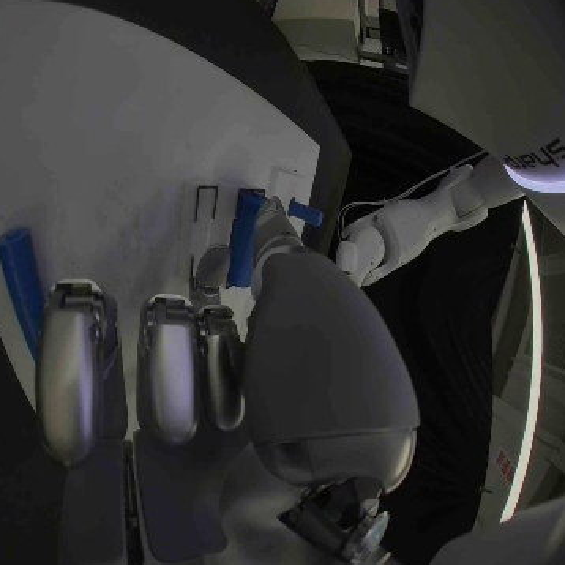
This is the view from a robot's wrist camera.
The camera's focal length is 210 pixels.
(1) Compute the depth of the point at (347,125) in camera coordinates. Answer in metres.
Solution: 1.06 metres
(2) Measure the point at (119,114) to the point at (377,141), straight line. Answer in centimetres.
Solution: 127 centimetres
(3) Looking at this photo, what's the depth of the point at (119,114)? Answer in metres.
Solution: 0.07 metres
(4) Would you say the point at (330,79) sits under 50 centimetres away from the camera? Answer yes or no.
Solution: No
